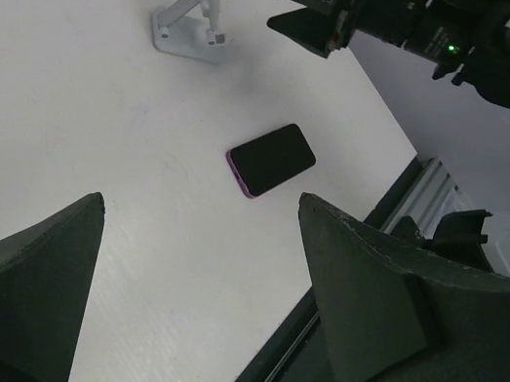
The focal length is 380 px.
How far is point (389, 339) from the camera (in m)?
0.076
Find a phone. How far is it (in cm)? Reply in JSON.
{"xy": [264, 163], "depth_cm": 51.8}
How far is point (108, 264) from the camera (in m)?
0.374
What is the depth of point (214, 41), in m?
0.497
